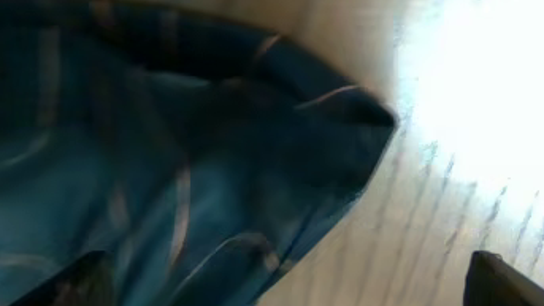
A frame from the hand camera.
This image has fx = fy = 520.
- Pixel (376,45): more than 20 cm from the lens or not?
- No.
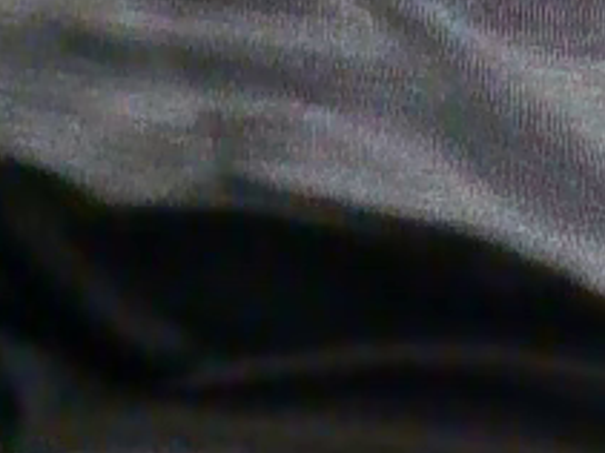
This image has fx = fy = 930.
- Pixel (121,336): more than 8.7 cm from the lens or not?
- Yes.
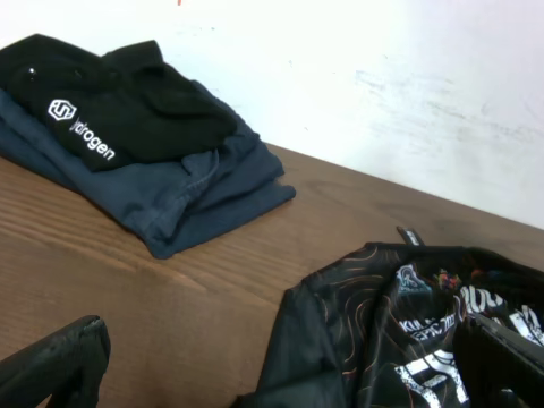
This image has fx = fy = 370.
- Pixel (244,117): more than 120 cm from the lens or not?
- No.
